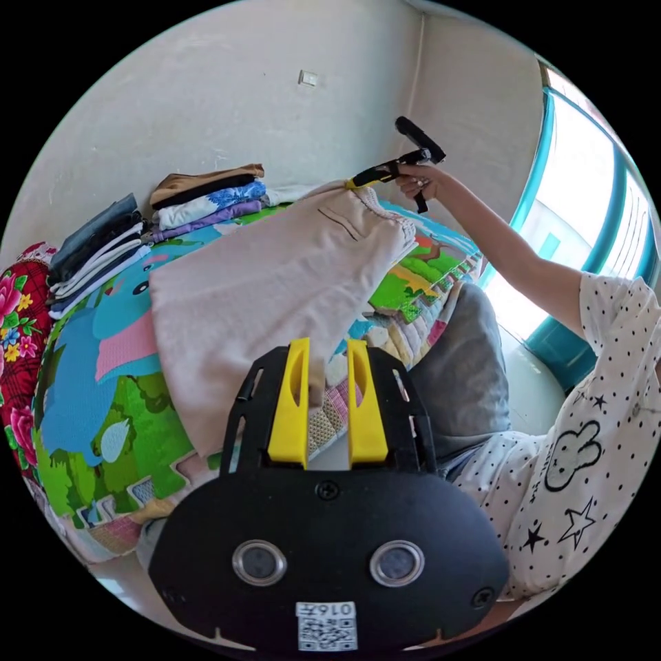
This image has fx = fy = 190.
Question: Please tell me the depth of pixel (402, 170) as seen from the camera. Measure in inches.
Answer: 10.8

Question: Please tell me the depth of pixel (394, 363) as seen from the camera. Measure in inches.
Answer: 3.9

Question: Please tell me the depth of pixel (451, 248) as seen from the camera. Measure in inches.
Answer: 18.4

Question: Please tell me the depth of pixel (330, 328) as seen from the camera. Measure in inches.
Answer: 8.6

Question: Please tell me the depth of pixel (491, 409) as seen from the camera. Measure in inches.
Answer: 11.4

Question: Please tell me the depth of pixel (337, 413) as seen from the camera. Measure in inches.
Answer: 8.7

